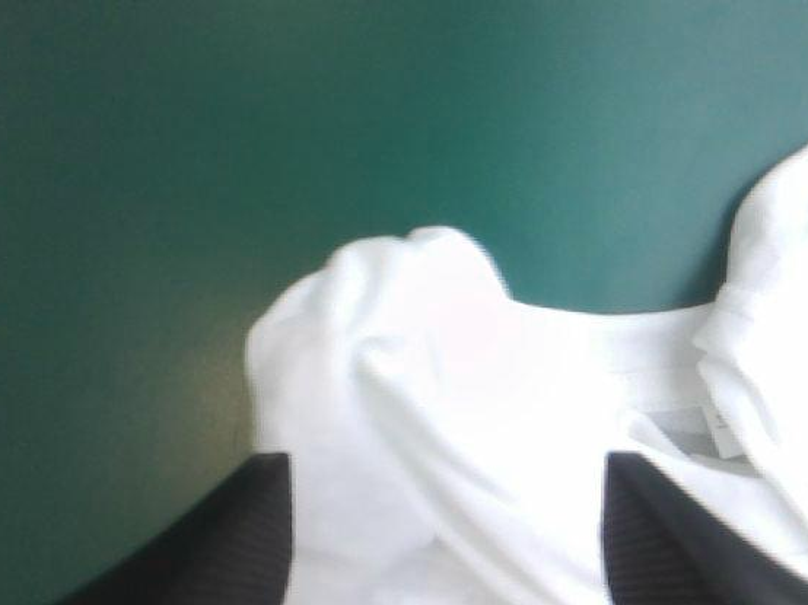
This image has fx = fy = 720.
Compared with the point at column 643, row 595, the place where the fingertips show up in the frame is higher.
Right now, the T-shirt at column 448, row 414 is 8.4 centimetres from the gripper tips.
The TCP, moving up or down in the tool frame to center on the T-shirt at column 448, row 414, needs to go 2.7 centimetres down.
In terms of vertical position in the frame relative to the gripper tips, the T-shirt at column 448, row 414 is further up.
